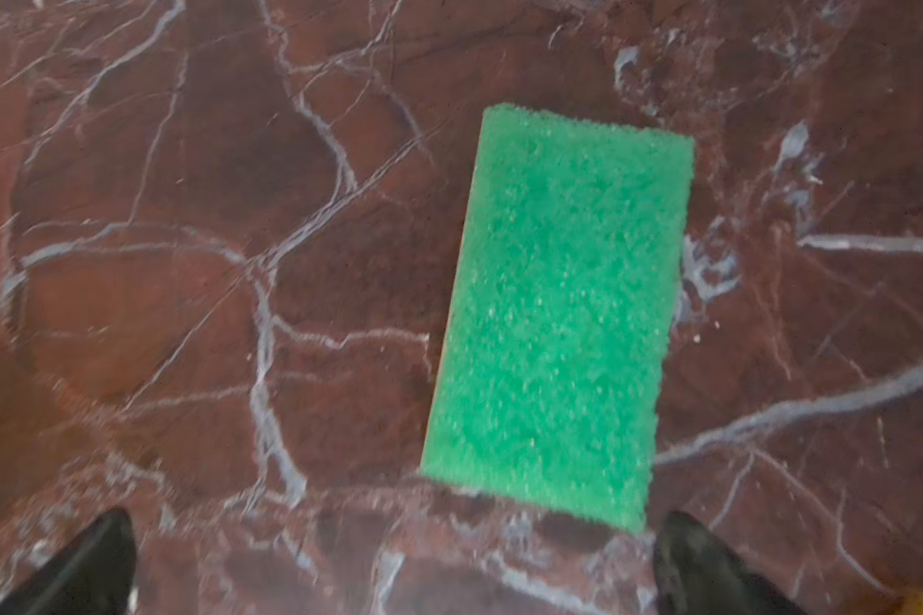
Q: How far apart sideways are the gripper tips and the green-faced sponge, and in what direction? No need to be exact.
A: 6 centimeters to the right
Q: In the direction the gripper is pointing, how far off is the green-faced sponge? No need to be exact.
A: roughly 8 centimeters
